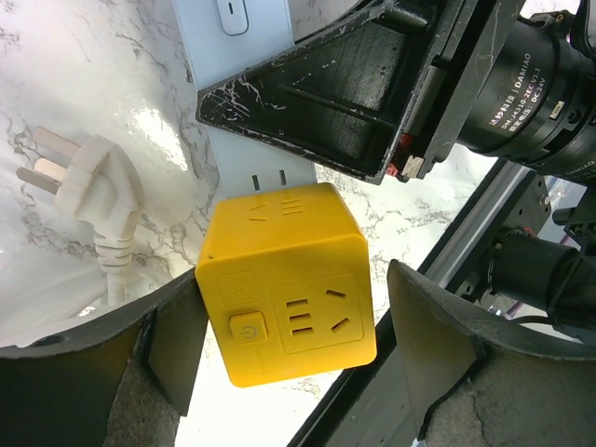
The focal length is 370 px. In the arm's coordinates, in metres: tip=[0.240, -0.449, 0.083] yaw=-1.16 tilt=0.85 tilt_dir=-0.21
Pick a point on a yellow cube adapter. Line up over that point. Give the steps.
Yellow cube adapter: pixel (284, 275)
Going straight down, the gripper lands at: (299, 270)
Offset right in the picture ≈ -0.019 m
Offset up in the picture ≈ 0.009 m
Picture right, in the arm's axes = (cos(yaw), sin(yaw)) = (cos(-1.16), sin(-1.16)) = (0.399, -0.917)
Picture up, in the arm's axes = (-sin(yaw), cos(yaw)) = (0.917, 0.399)
Move = offset right × picture right + offset up × picture up = -0.019 × (0.399, -0.917) + 0.009 × (0.917, 0.399) = (0.001, 0.021) m
New position = tip + move = (0.240, -0.449) + (0.001, 0.021) = (0.241, -0.428) m
Distance to move = √(0.001² + 0.021²) = 0.021 m
Lined up before moving (within 0.02 m)? 0.021 ≥ 0.02, so no
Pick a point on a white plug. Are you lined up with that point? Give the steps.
White plug: pixel (98, 190)
Going straight down, the gripper lands at: (299, 270)
Offset right in the picture ≈ -0.065 m
Offset up in the picture ≈ 0.035 m
Picture right, in the arm's axes = (cos(yaw), sin(yaw)) = (cos(-1.16), sin(-1.16)) = (0.399, -0.917)
Picture up, in the arm's axes = (-sin(yaw), cos(yaw)) = (0.917, 0.399)
Move = offset right × picture right + offset up × picture up = -0.065 × (0.399, -0.917) + 0.035 × (0.917, 0.399) = (0.006, 0.074) m
New position = tip + move = (0.240, -0.449) + (0.006, 0.074) = (0.246, -0.375) m
Distance to move = √(0.006² + 0.074²) = 0.074 m
Lined up (within 0.02 m)? 0.074 ≥ 0.02, so no
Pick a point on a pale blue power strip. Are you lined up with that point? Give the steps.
Pale blue power strip: pixel (228, 34)
Going straight down, the gripper lands at: (299, 270)
Offset right in the picture ≈ -0.012 m
Offset up in the picture ≈ 0.095 m
Picture right, in the arm's axes = (cos(yaw), sin(yaw)) = (cos(-1.16), sin(-1.16)) = (0.399, -0.917)
Picture up, in the arm's axes = (-sin(yaw), cos(yaw)) = (0.917, 0.399)
Move = offset right × picture right + offset up × picture up = -0.012 × (0.399, -0.917) + 0.095 × (0.917, 0.399) = (0.082, 0.049) m
New position = tip + move = (0.240, -0.449) + (0.082, 0.049) = (0.322, -0.400) m
Distance to move = √(0.082² + 0.049²) = 0.096 m
Lined up (within 0.02 m)? 0.096 ≥ 0.02, so no
